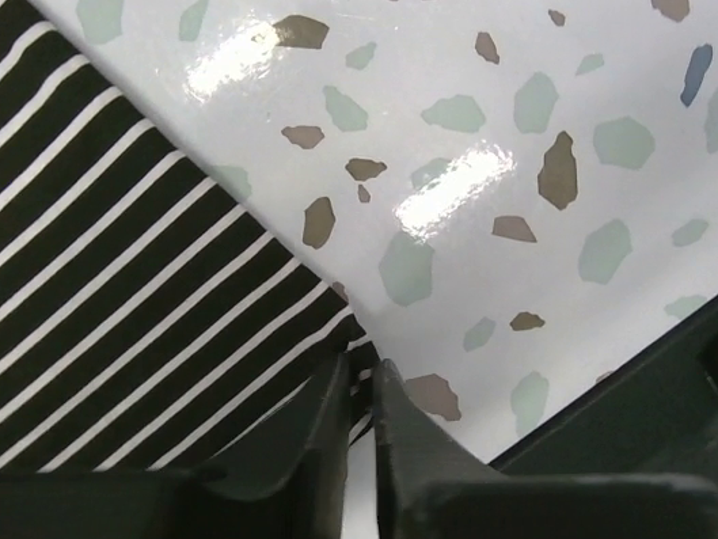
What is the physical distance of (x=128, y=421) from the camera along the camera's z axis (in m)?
0.149

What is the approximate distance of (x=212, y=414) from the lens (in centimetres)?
15.0

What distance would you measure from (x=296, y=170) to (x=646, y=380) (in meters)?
0.124

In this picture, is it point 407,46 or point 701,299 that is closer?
point 407,46

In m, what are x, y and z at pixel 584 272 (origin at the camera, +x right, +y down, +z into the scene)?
(0.066, 0.001, 0.152)

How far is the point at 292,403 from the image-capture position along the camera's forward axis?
0.352 ft

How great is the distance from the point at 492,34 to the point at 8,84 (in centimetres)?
11.9

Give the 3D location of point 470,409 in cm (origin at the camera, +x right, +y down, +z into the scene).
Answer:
(3.4, 4.3, 15.9)

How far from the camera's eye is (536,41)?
0.136 m

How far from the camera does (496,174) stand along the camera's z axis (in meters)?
0.144

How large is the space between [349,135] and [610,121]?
72 millimetres

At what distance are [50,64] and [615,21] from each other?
0.466 ft

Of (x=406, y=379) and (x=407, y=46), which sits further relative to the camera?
(x=406, y=379)

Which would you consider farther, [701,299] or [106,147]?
[701,299]

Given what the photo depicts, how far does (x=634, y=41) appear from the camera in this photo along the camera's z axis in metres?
0.138

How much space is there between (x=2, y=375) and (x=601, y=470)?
0.178m

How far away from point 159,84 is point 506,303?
109 mm

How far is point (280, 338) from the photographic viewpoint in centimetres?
14.8

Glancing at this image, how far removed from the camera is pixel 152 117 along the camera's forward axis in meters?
0.135

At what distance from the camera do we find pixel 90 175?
13.6 cm

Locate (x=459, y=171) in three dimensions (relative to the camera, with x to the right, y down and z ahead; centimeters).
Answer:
(2.7, -2.6, 14.3)
